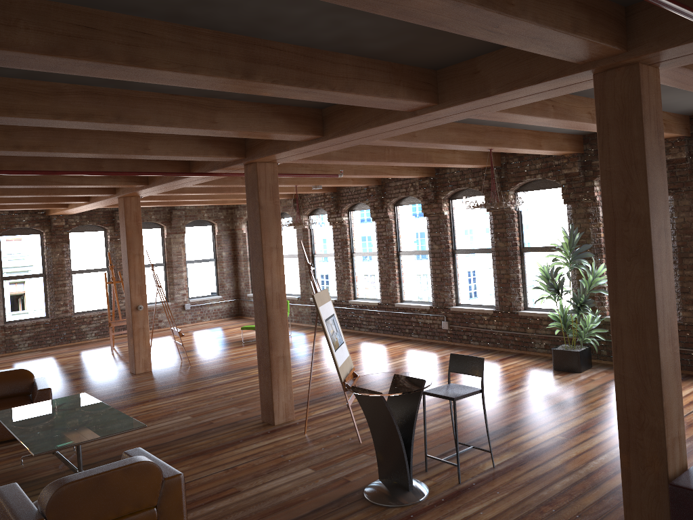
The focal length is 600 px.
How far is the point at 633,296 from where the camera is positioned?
3697 millimetres

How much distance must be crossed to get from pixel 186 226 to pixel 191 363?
6.23m

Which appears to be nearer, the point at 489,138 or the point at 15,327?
the point at 489,138

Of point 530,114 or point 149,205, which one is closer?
point 530,114

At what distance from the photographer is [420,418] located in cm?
690

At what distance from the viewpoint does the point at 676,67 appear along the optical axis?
380 cm

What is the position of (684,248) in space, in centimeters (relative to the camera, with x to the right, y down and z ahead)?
(447, 22, 793)

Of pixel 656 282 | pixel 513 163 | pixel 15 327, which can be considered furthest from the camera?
pixel 15 327

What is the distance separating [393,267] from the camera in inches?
483

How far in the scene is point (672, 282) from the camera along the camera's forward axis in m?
3.76

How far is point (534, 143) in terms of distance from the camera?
8.07 m

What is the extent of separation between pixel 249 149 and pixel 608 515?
493 cm

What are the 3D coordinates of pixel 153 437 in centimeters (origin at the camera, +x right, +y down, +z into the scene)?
(-222, 235, 689)

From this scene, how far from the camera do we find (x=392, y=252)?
1227 cm

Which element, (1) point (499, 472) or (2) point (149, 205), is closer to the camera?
(1) point (499, 472)

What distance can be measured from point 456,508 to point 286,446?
221 centimetres

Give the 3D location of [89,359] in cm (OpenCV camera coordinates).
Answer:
(-518, 257, 1209)

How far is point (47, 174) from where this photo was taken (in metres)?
6.30

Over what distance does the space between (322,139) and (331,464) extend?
3102 millimetres

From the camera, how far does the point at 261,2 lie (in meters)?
3.08

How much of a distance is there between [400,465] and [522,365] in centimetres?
473

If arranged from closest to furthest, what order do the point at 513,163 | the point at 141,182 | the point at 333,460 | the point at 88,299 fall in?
the point at 333,460 → the point at 141,182 → the point at 513,163 → the point at 88,299

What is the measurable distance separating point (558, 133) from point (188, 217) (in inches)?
421
